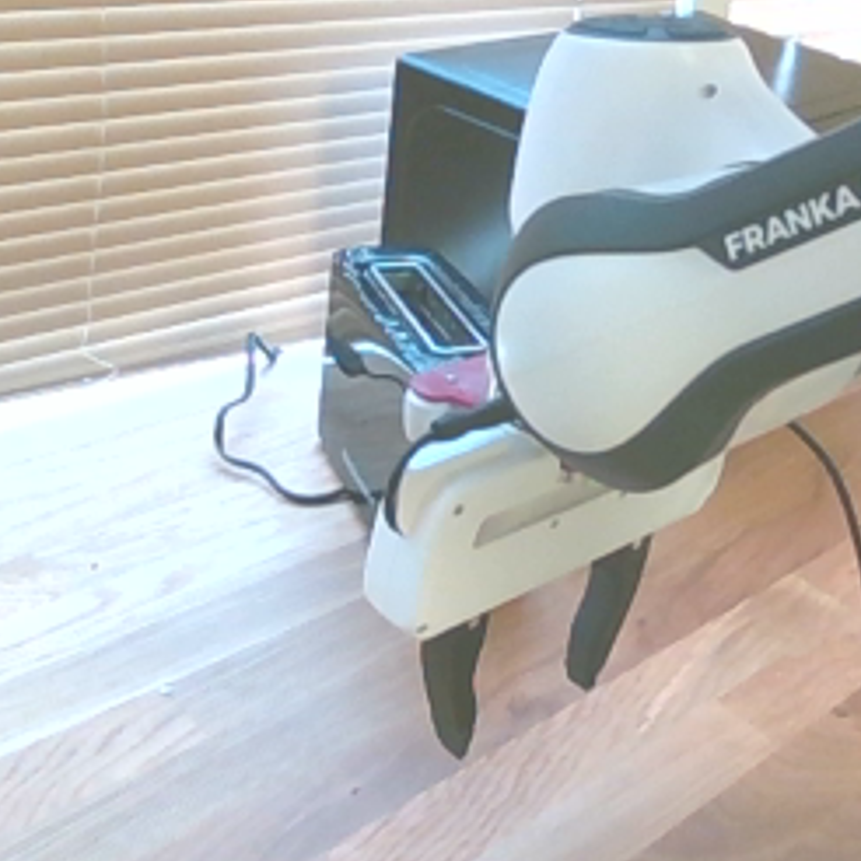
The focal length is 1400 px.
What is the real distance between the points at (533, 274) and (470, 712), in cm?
27.8
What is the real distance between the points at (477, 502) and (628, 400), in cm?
15.8
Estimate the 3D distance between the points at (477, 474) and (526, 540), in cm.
5.6
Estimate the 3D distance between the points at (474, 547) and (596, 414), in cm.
16.5
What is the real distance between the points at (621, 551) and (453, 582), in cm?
12.2
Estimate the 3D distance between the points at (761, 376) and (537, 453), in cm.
19.5
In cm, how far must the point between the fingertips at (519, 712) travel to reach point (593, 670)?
4.3
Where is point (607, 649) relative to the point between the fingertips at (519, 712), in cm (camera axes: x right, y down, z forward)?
4.4, -2.8, 1.3
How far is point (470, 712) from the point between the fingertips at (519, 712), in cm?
5.7
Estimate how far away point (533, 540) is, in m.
0.613
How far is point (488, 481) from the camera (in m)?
0.573
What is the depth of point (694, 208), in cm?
42.0
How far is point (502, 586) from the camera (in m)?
0.610
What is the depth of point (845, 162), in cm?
38.9
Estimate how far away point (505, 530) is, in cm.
59.5
